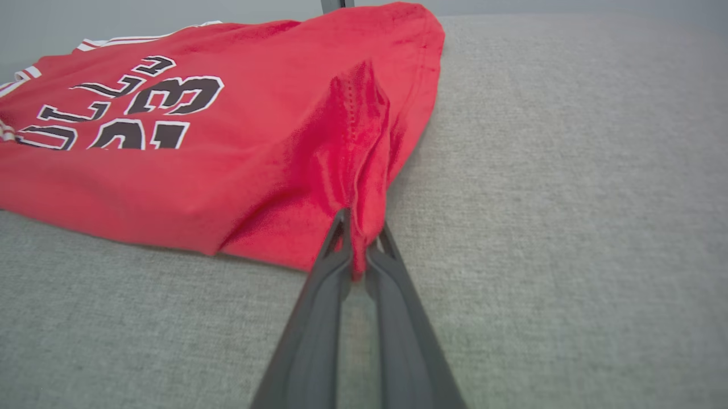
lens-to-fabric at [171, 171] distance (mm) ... 135
